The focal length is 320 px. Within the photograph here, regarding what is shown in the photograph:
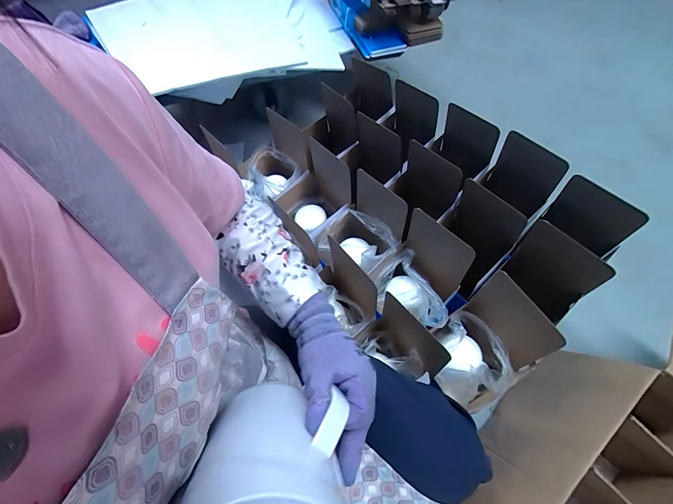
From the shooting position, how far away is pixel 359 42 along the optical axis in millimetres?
1181

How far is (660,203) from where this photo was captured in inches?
54.24

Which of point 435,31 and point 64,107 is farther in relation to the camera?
point 435,31

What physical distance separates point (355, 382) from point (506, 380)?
0.376 m

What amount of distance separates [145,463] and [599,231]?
787 millimetres

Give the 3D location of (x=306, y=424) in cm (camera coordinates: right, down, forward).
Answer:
(-2.5, 14.4, 26.7)

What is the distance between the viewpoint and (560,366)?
0.773m

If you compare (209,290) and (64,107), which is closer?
(64,107)

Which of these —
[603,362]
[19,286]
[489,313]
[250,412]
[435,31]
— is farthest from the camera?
[435,31]

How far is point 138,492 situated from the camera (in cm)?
20.1

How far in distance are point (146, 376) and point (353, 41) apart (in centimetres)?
133.2

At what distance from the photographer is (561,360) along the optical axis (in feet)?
2.557

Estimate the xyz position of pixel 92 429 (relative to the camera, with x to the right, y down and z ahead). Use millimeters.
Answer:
(-144, 105, 190)

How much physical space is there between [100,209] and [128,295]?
0.060 metres

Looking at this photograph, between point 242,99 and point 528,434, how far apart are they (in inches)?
50.30

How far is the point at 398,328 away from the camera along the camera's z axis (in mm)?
550

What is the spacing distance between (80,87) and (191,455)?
26.3 centimetres

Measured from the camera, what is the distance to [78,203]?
0.579ft

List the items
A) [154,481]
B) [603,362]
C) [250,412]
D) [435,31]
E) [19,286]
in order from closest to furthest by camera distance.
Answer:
1. [19,286]
2. [154,481]
3. [250,412]
4. [603,362]
5. [435,31]

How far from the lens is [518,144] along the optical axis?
2.127ft

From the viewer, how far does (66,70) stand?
0.576 ft

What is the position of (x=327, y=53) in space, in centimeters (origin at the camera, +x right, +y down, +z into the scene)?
(-3.5, -72.7, 117.2)

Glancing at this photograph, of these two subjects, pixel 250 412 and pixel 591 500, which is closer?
pixel 250 412
